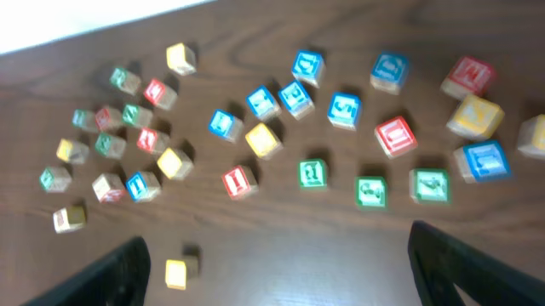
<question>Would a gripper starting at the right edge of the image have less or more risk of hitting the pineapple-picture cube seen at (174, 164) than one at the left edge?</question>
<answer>Less</answer>
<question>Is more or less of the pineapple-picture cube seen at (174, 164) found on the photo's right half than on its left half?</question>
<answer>Less</answer>
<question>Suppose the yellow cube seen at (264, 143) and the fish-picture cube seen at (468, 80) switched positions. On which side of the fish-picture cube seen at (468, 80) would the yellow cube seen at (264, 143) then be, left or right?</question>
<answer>Right</answer>
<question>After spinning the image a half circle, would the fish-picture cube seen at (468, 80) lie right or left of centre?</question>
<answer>Left</answer>
